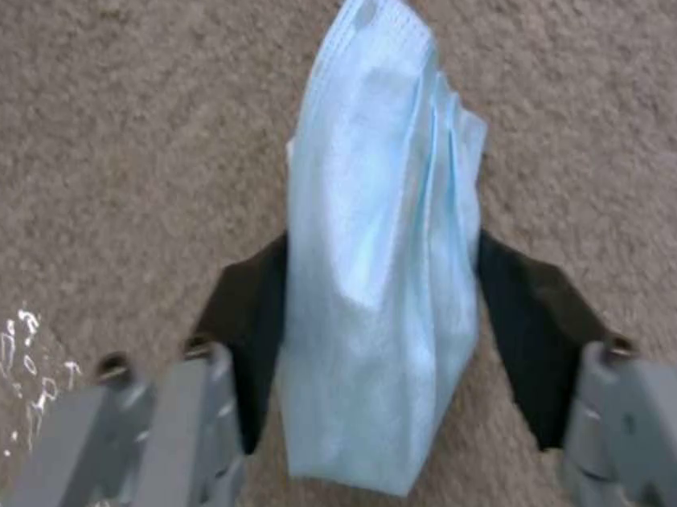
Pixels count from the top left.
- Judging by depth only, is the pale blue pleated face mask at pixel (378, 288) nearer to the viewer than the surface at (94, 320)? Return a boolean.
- True
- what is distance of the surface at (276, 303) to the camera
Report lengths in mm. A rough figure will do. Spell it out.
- One hundred one millimetres.
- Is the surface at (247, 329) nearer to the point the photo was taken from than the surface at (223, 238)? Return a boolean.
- True
